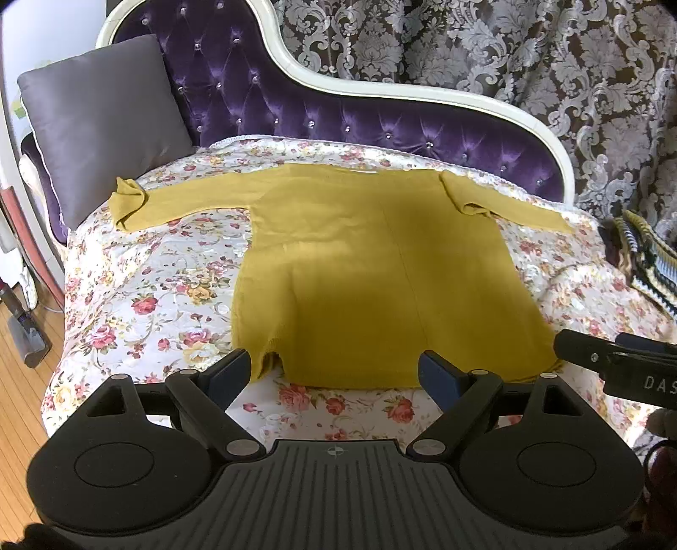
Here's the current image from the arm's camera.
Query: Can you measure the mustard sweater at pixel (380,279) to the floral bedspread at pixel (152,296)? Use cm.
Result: 25 centimeters.
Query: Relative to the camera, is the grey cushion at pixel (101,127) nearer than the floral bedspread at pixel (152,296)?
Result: Nope.
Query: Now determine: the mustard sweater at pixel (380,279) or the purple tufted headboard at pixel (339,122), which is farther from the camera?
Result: The purple tufted headboard.
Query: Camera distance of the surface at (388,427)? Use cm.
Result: 23 centimeters.
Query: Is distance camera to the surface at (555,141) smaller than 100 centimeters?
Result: Yep.
